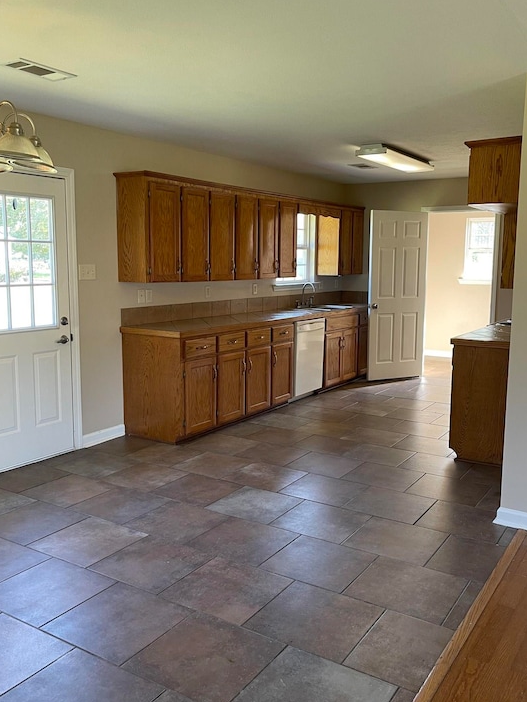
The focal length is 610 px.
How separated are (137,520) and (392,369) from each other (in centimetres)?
476

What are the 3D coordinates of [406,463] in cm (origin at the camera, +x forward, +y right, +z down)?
(453, 106, 83)

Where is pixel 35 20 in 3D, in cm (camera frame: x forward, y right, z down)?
(255, -95, -138)

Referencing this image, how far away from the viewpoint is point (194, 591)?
110 inches

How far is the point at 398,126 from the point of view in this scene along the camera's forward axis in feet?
14.9

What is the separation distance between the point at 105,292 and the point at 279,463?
194cm

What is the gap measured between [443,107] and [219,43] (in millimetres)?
1772

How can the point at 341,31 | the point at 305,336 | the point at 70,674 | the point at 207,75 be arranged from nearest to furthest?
the point at 70,674, the point at 341,31, the point at 207,75, the point at 305,336

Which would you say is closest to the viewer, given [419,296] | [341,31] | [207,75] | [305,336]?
[341,31]

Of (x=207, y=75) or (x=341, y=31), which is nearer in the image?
(x=341, y=31)

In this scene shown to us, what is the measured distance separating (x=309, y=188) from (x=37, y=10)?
208 inches

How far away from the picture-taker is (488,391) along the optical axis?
14.6ft

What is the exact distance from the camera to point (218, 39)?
2772 mm

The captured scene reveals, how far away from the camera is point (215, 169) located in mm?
5993

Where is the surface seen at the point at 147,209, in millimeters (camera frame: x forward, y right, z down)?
(4857, -918, -1122)

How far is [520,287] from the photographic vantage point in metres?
3.29

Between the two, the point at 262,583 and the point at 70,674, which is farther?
the point at 262,583

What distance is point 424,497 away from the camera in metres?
3.88

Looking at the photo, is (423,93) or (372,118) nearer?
(423,93)

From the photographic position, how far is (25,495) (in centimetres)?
391

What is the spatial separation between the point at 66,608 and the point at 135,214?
3.13 m

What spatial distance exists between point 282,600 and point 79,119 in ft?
11.6

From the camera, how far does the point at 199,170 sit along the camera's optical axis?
579 centimetres
